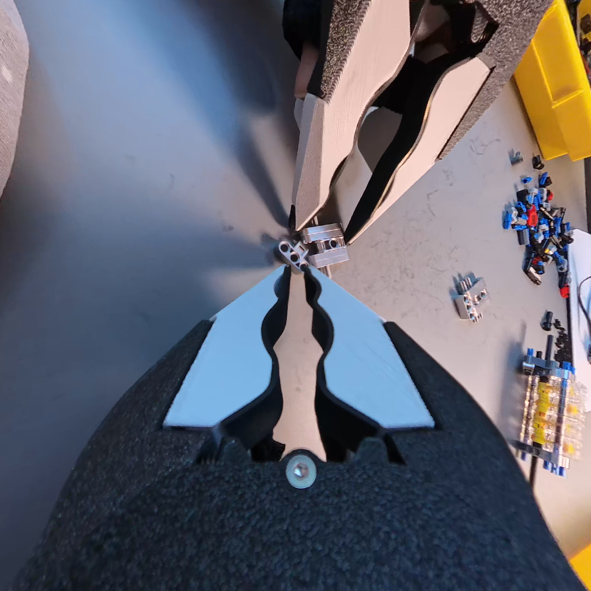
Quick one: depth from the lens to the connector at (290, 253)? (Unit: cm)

Looks like 15.6 cm.

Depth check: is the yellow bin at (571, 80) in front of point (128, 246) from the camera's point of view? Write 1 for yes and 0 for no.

0

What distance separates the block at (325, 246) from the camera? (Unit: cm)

Roughly 16.7 cm.

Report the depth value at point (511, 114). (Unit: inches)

That's 11.4 in.

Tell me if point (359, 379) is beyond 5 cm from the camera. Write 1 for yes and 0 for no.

1

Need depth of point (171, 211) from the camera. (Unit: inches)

I'd estimate 5.3 in.

